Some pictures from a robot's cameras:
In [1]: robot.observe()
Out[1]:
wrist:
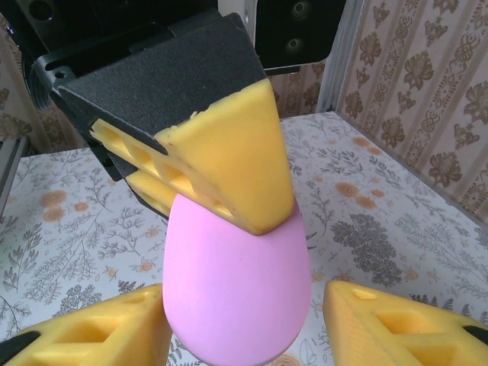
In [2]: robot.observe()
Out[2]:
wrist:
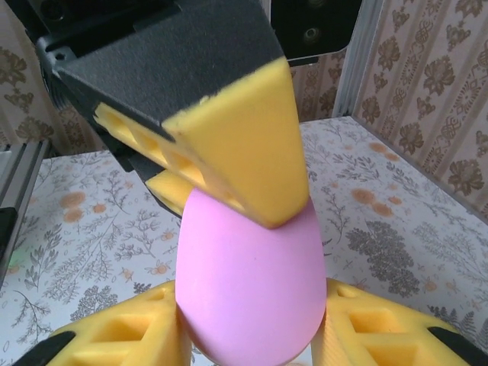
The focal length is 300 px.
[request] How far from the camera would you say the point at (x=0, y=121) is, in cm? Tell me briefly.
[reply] Looks like 58.5 centimeters.
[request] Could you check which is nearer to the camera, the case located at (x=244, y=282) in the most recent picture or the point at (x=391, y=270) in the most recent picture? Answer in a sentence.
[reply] I'd say the case located at (x=244, y=282) in the most recent picture.
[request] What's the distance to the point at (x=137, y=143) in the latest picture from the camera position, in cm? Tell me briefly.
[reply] Looks like 8.6 centimeters.
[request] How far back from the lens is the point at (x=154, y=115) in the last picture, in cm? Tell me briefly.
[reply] 6.6 centimeters, roughly.
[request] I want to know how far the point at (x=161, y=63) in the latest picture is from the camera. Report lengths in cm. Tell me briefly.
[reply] About 7.3 centimeters.
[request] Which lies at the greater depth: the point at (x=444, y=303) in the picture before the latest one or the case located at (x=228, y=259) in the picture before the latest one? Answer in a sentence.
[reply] The point at (x=444, y=303) in the picture before the latest one is more distant.
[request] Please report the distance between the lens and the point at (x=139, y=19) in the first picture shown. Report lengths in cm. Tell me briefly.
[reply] 9.8 centimeters, roughly.
